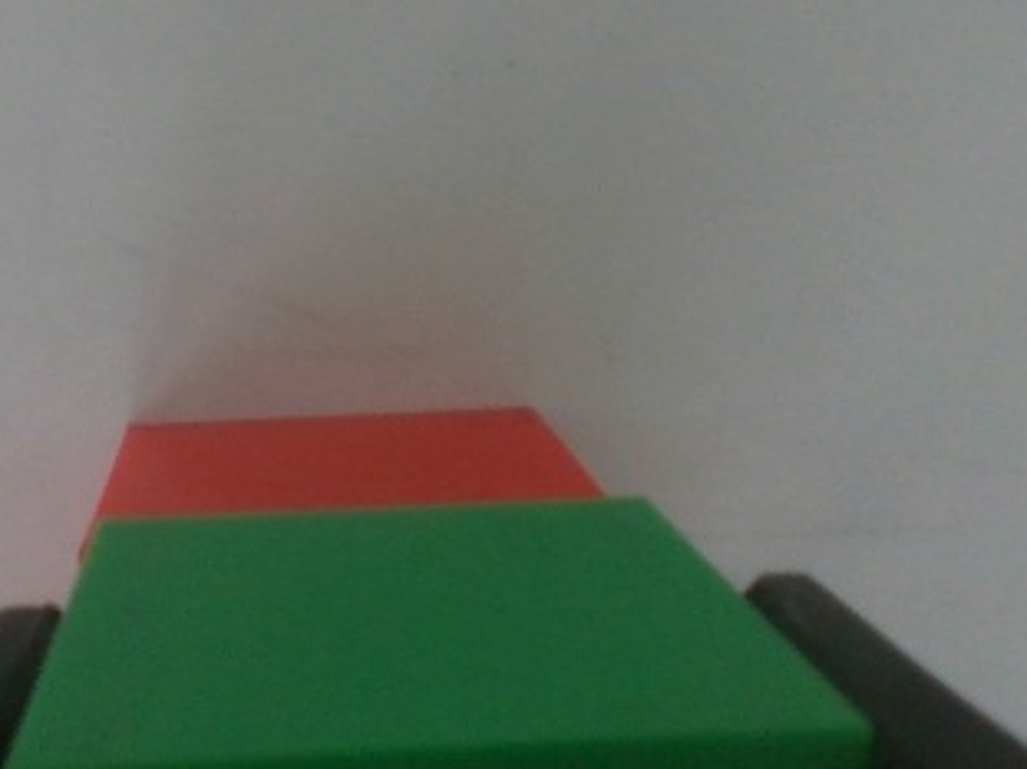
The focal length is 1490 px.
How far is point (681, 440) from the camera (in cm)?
18.4
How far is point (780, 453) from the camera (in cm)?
18.6
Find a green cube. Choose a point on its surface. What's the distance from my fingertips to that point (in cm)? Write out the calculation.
Where the fingertips would meet: pixel (421, 726), depth ≈ 11.9 cm
Green cube: pixel (407, 717), depth ≈ 8.9 cm
Forward = object depth - fingertip depth = 8.9 - 11.9 = -3.0 cm
Right of the fingertips ≈ -0.2 cm
Down from the fingertips ≈ -0.8 cm
Straight-line distance = sqrt(forward^2 + right^2 + down^2) = sqrt((-3.0)^2 + (-0.2)^2 + (-0.8)^2) = 3.1 cm
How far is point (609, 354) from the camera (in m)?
0.18
